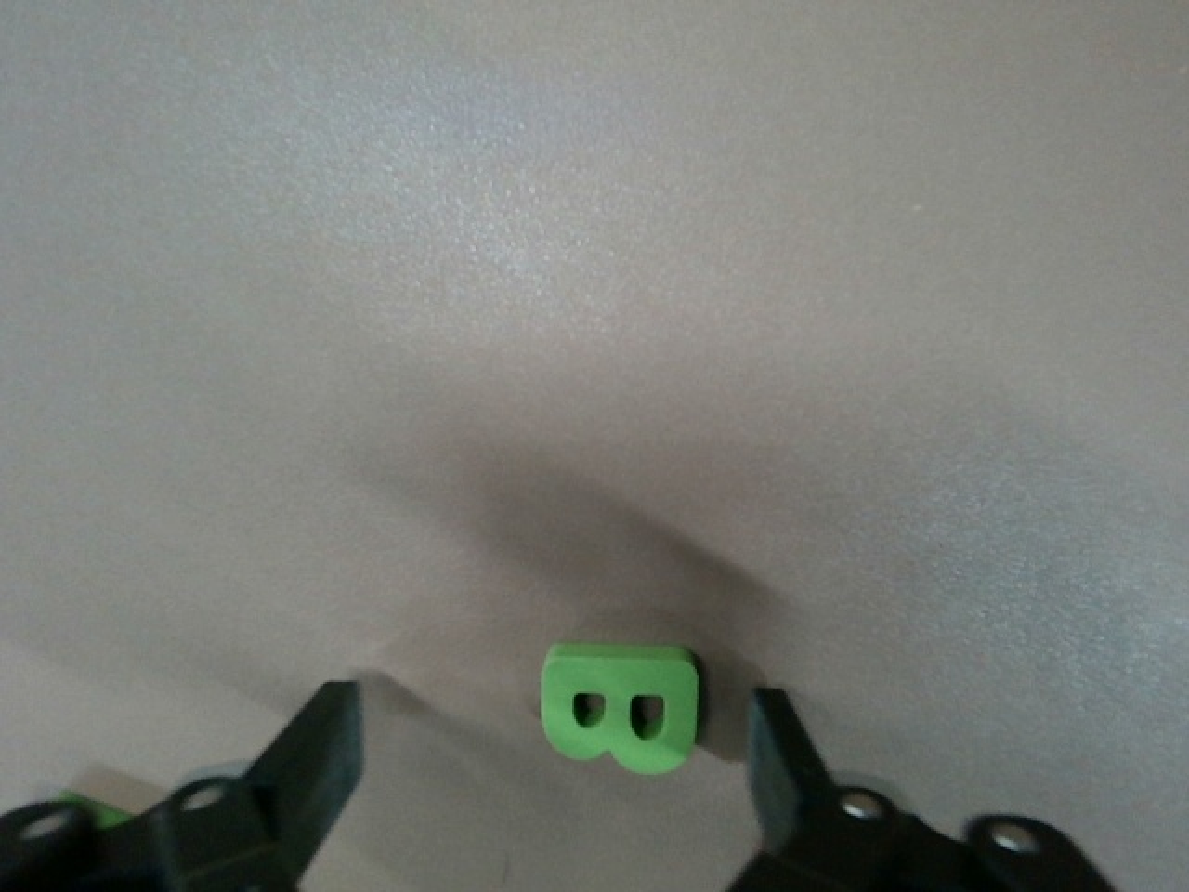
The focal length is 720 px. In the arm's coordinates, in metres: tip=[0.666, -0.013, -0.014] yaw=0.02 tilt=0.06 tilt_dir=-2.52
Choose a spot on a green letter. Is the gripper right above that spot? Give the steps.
Green letter: at (623, 707)
Going straight down, the gripper lands at: (555, 726)
Error right in the picture: about 0.016 m
Error up in the picture: about 0.013 m
Picture right, in the arm's axes = (cos(yaw), sin(yaw)) = (cos(0.02), sin(0.02)) = (1.000, 0.020)
Picture up, in the arm's axes = (-sin(yaw), cos(yaw)) = (-0.020, 1.000)
Move = error right * picture right + error up * picture up = 0.016 * (1.000, 0.020) + 0.013 * (-0.020, 1.000) = (0.016, 0.013) m
New position = tip + move = (0.666, -0.013) + (0.016, 0.013) = (0.682, 0.000) m
Distance to move = sqrt(0.016^2 + 0.013^2) = 0.021 m
Lined up (within 0.02 m)? 0.021 >= 0.02, so no
